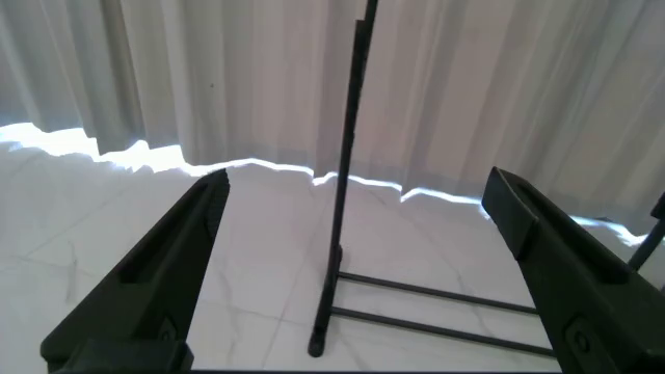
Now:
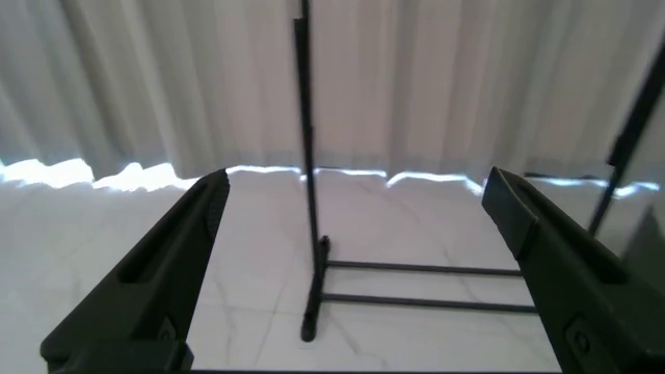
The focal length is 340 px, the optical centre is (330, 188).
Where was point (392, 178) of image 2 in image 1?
[407, 192]
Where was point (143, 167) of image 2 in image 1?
[151, 147]
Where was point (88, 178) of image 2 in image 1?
[92, 151]
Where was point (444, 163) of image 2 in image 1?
[461, 184]
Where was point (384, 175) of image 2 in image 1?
[400, 188]
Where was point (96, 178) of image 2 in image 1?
[100, 152]
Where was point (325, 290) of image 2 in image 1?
[335, 303]
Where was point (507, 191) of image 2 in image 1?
on the gripper
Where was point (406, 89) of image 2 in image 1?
[435, 105]
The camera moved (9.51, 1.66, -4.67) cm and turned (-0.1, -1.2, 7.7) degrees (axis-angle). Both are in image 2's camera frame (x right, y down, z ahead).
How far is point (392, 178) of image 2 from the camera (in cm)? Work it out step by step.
In image 1: (407, 192)
Lens distortion: small
Corrected for the turn = (407, 192) rotated by (0.1, 1.2, -7.7) degrees = (414, 181)
Disparity in x = 414 - 392 = 22 px
Pixels from centre = 414 - 330 = 84 px
Depth = (focal length * move right - pixels from centre * move ahead) / disparity = (340 * 9.51 - 84 * (-4.67)) / 22 = (3233.4 - (-392.28)) / 22 = 3625.68 / 22 = 164.8 cm
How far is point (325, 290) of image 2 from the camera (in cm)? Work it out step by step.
In image 1: (335, 303)
Lens distortion: small
Corrected for the turn = (335, 303) rotated by (0.1, 1.2, -7.7) degrees = (357, 300)
Disparity in x = 357 - 325 = 32 px
Pixels from centre = 357 - 330 = 27 px
Depth = (focal length * move right - pixels from centre * move ahead) / disparity = (340 * 9.51 - 27 * (-4.67)) / 32 = (3233.4 - (-126.09)) / 32 = 3359.49 / 32 = 105.0 cm
